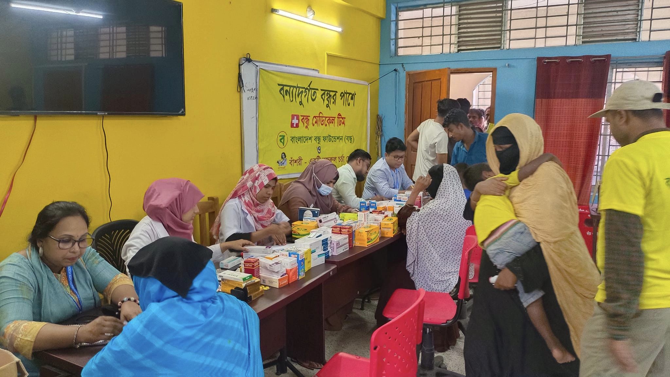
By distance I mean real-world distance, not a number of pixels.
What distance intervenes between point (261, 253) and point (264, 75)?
2.61 m

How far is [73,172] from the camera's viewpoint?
2.96m

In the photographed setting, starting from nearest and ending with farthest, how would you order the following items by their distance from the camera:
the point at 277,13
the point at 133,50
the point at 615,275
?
the point at 615,275 < the point at 133,50 < the point at 277,13

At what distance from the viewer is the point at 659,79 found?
5.63 meters

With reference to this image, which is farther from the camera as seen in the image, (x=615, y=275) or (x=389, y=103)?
(x=389, y=103)

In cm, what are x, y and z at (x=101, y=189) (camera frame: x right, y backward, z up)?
(-168, -316, -1)

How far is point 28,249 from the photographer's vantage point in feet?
6.12

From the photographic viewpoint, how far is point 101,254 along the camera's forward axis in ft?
9.78

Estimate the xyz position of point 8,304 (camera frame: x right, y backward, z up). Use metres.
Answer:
(-1.27, -1.71, -0.45)

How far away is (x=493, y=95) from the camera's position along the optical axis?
20.7ft

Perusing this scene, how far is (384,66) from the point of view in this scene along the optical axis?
700 cm

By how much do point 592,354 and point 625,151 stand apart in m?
0.70

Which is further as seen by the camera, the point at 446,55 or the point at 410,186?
the point at 446,55

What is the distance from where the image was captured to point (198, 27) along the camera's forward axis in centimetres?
385

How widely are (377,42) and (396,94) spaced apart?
865 millimetres

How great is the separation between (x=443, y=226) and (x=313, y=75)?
304cm

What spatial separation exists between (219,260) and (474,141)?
9.10 ft

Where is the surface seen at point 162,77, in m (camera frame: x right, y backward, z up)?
(-1.37, -3.49, 0.88)

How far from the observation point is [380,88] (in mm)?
7047

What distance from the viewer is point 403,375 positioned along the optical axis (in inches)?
70.1

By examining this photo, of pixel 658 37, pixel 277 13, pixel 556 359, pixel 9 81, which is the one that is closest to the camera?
pixel 556 359

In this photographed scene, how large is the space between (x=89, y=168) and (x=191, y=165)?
94 centimetres

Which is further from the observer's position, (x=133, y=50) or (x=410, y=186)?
(x=410, y=186)
